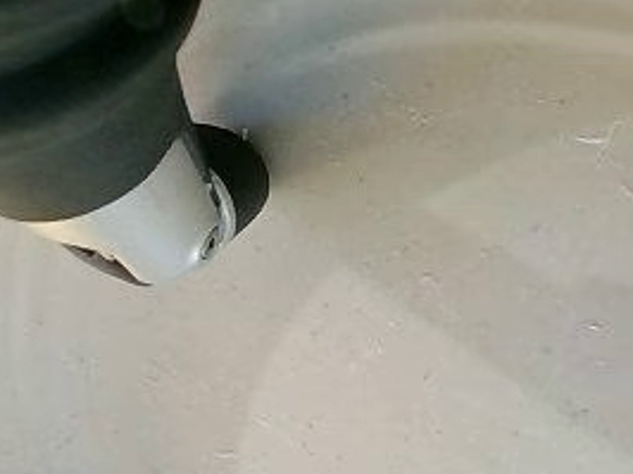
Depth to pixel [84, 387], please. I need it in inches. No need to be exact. 6
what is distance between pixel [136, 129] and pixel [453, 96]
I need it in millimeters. 51
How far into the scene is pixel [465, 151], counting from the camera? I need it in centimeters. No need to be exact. 11
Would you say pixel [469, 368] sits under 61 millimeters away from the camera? No.
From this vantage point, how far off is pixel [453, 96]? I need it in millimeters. 107
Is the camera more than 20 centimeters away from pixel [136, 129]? No.
